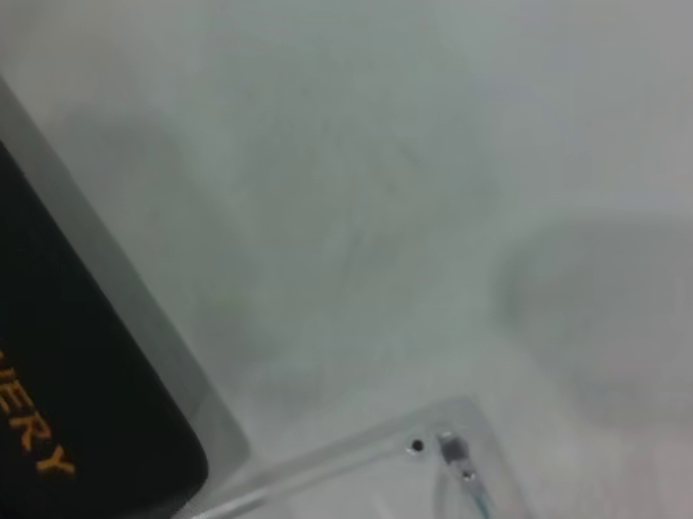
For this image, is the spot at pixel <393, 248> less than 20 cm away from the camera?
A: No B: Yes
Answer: A: No
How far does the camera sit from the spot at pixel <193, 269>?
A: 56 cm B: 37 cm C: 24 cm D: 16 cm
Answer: C: 24 cm
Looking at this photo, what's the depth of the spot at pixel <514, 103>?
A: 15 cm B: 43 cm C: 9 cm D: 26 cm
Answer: D: 26 cm
